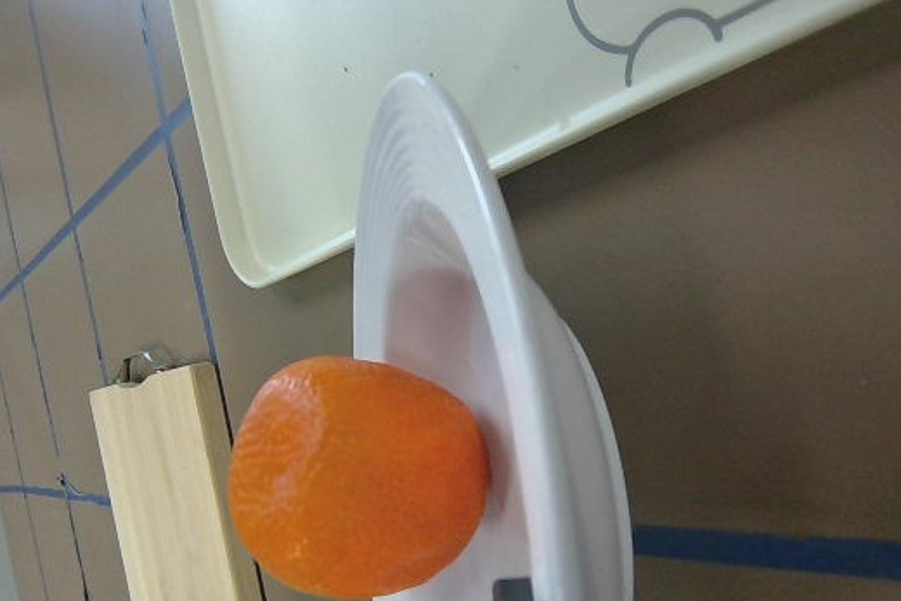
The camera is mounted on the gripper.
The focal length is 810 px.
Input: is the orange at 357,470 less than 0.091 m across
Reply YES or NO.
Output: YES.
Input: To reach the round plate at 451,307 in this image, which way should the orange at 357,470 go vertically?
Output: Up.
